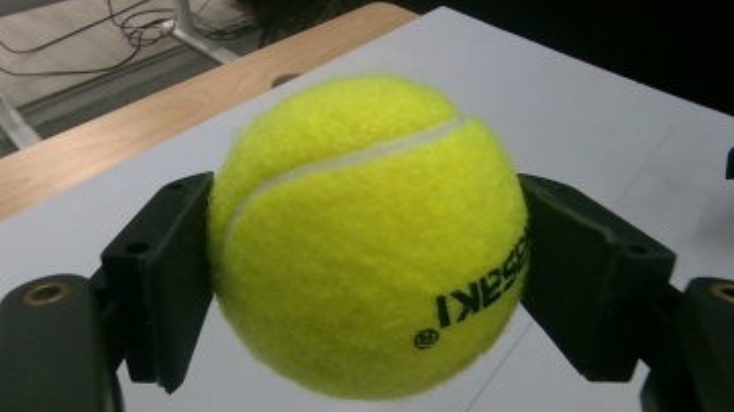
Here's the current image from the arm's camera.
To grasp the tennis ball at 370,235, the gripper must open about 6.6 centimeters.
